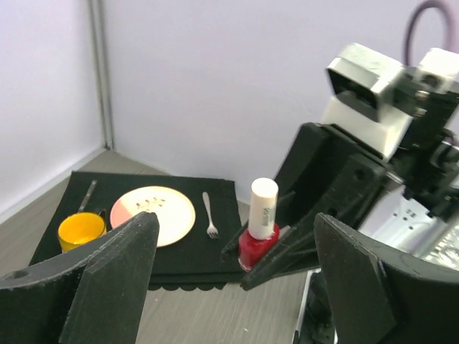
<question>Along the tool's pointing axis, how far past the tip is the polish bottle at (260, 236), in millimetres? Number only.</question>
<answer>16</answer>
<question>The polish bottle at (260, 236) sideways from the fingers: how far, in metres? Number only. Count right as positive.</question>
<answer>0.015</answer>
